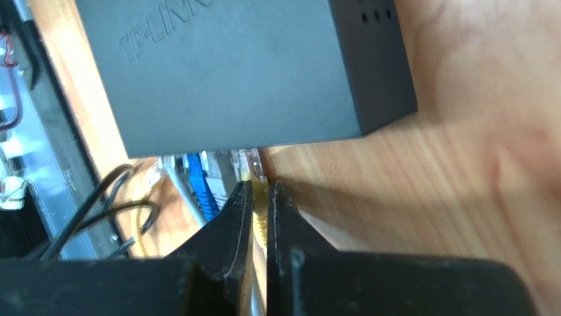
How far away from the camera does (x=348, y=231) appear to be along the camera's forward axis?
13.2 centimetres

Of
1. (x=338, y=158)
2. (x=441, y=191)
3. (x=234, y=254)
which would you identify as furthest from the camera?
(x=338, y=158)

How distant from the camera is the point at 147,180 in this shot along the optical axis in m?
0.25

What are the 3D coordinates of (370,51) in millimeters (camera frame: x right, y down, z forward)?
(21, -24, 86)

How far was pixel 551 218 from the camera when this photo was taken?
0.08 m

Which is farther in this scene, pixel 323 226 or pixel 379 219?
pixel 323 226

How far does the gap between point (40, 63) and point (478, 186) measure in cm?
44.7

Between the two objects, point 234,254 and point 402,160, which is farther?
point 402,160

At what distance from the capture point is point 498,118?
8.5cm

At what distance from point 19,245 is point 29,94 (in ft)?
1.62

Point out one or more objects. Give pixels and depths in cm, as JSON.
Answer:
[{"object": "yellow plug", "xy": [259, 202], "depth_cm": 12.0}]

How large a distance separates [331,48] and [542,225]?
0.06m

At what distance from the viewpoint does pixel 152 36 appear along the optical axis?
0.14m

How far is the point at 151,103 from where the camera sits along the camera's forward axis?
15.3cm

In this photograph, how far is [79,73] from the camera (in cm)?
30.5

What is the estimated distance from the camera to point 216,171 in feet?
0.49

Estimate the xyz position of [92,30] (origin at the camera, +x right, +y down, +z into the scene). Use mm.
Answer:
(-92, -62, 175)
